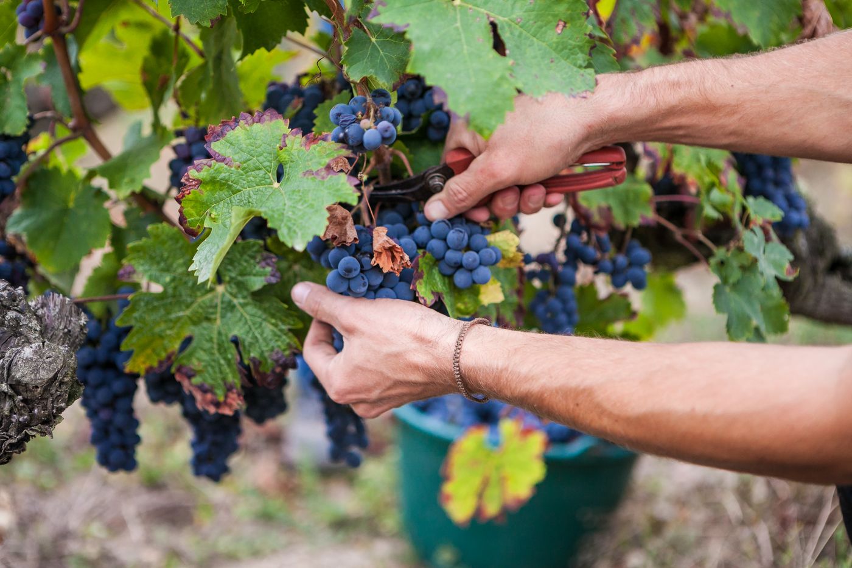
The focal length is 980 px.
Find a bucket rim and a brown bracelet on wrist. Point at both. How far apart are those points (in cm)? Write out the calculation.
Bucket rim: at (549, 453), depth ~ 127.2 cm
Brown bracelet on wrist: at (458, 361), depth ~ 70.9 cm
Gap in the image plane ~ 21.4 cm
Depth gap = 127.2 - 70.9 = 56.3 cm
Total distance = sqrt(gap in the image plane**2 + depth gap**2) = sqrt(21.4**2 + 56.3**2) = 60.2 cm
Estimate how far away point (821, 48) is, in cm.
79.4
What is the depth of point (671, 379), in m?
0.638
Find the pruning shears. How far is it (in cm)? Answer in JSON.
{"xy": [462, 159], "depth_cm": 74.1}
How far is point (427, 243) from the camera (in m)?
0.737
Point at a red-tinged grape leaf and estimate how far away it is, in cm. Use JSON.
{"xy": [204, 310], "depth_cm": 78.9}
